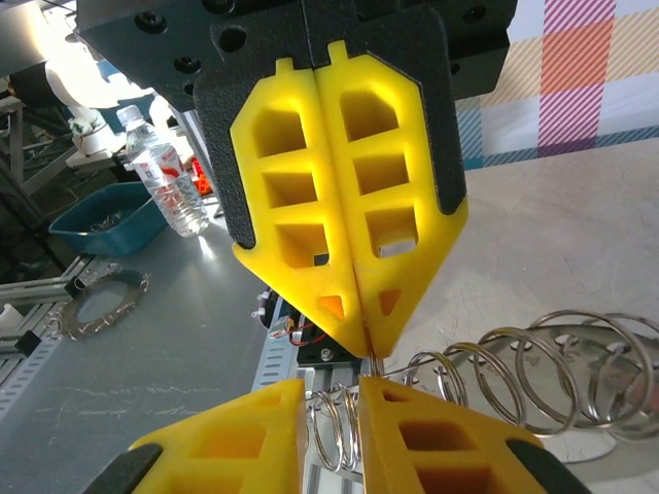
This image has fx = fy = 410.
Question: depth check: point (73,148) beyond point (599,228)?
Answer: Yes.

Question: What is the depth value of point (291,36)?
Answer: 8.0cm.

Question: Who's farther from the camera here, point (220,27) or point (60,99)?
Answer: Point (60,99).

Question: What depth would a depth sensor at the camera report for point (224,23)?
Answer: 8.4cm.

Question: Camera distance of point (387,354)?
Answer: 8.8cm.

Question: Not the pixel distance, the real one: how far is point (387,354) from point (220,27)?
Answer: 7.8cm.

